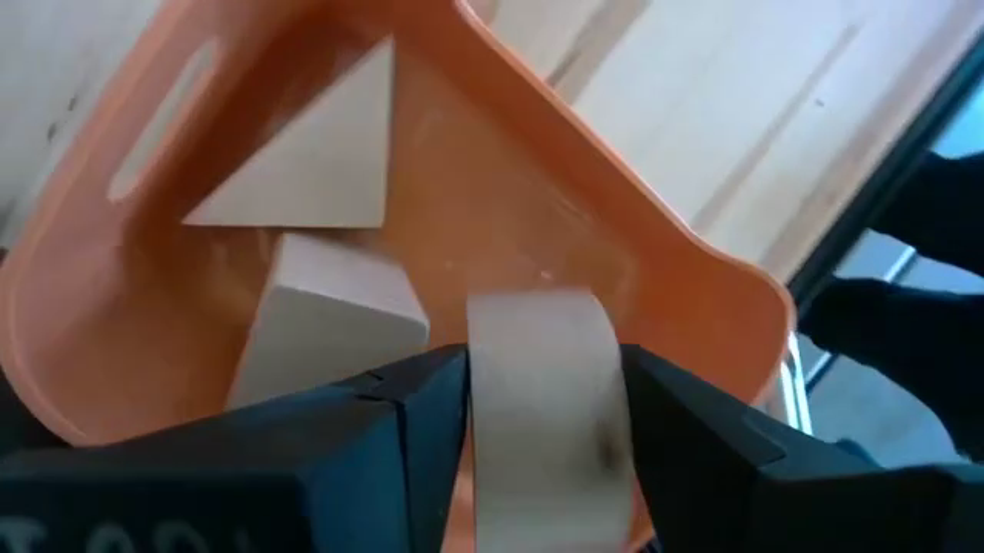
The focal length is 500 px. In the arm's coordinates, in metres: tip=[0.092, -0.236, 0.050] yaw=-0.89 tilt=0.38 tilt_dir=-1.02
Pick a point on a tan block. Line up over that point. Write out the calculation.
Tan block: at (541, 403)
Spot straight below the gripper: (542, 368)
Error right in the image ~ -0.007 m
Error up in the image ~ 0.003 m
Image right, in the arm's axes = (cos(yaw), sin(yaw)) = (cos(-0.89), sin(-0.89)) = (0.629, -0.777)
Image up, in the arm's axes = (-sin(yaw), cos(yaw)) = (0.777, 0.629)
Move = error right * image right + error up * image up = -0.007 * (0.629, -0.777) + 0.003 * (0.777, 0.629) = (-0.002, 0.007) m
Target = tip + move = (0.092, -0.236) + (-0.002, 0.007) = (0.090, -0.229) m
Length of the move = sqrt((-0.002)**2 + 0.007**2) = 0.007 m
Lined up already (within 0.02 m)? 0.007 < 0.02, so yes
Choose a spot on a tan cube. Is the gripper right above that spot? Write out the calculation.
Tan cube: at (332, 321)
Spot straight below the gripper: (542, 368)
Error right in the image ~ -0.041 m
Error up in the image ~ 0.014 m
Image right, in the arm's axes = (cos(yaw), sin(yaw)) = (cos(-0.89), sin(-0.89)) = (0.629, -0.777)
Image up, in the arm's axes = (-sin(yaw), cos(yaw)) = (0.777, 0.629)
Move = error right * image right + error up * image up = -0.041 * (0.629, -0.777) + 0.014 * (0.777, 0.629) = (-0.015, 0.041) m
Target = tip + move = (0.092, -0.236) + (-0.015, 0.041) = (0.077, -0.195) m
Length of the move = sqrt((-0.015)**2 + 0.041**2) = 0.044 m
Lined up (within 0.02 m)? 0.044 >= 0.02, so no
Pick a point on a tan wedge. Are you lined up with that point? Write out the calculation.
Tan wedge: at (308, 154)
Spot straight below the gripper: (542, 368)
Error right in the image ~ -0.041 m
Error up in the image ~ 0.041 m
Image right, in the arm's axes = (cos(yaw), sin(yaw)) = (cos(-0.89), sin(-0.89)) = (0.629, -0.777)
Image up, in the arm's axes = (-sin(yaw), cos(yaw)) = (0.777, 0.629)
Move = error right * image right + error up * image up = -0.041 * (0.629, -0.777) + 0.041 * (0.777, 0.629) = (0.006, 0.058) m
Target = tip + move = (0.092, -0.236) + (0.006, 0.058) = (0.098, -0.178) m
Length of the move = sqrt(0.006**2 + 0.058**2) = 0.058 m
Lined up (within 0.02 m)? 0.058 >= 0.02, so no
